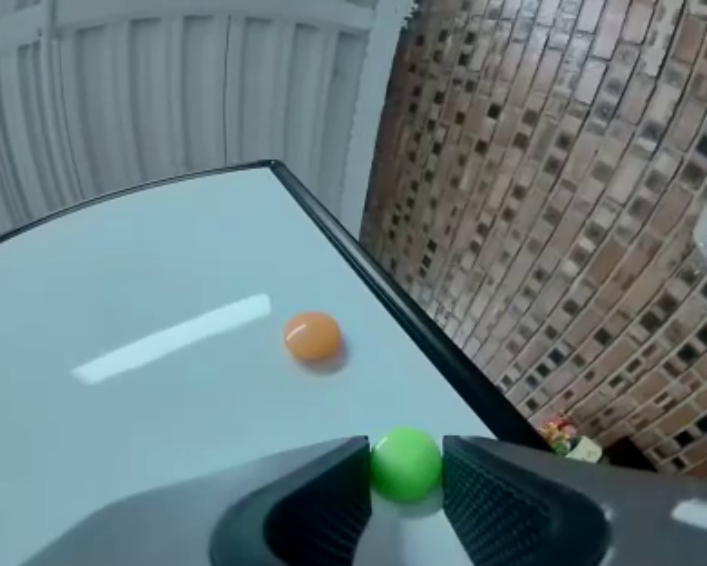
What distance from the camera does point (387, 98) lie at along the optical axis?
1.042m

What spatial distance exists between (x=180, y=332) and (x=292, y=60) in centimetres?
151.9

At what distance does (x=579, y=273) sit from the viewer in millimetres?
555

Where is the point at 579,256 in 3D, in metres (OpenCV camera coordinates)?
(0.560, -0.076, 0.548)

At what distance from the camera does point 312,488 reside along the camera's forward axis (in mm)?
60

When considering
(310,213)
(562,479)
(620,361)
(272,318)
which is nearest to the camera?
(562,479)

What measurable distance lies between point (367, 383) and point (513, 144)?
798mm

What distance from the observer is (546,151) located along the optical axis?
564 millimetres

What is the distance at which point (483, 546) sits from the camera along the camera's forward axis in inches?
2.26

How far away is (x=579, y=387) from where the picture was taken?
1.923 ft

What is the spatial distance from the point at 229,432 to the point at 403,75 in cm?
122.3

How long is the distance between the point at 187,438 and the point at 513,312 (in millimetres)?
871

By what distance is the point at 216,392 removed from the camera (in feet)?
0.384

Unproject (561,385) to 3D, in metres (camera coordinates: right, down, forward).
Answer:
(0.611, 0.304, 0.638)

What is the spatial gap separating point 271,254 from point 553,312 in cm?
76.3

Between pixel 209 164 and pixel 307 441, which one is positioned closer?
pixel 307 441

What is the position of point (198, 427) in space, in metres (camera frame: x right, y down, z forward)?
(-0.069, 0.060, 0.104)

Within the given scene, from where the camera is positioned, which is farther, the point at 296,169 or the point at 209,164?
the point at 296,169

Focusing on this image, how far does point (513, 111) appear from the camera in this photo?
609 mm

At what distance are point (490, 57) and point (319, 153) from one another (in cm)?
109.8

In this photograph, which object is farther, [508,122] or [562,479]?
[508,122]

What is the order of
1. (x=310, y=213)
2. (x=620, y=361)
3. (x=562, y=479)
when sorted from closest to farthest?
(x=562, y=479)
(x=310, y=213)
(x=620, y=361)

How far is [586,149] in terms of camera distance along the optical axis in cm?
47.6
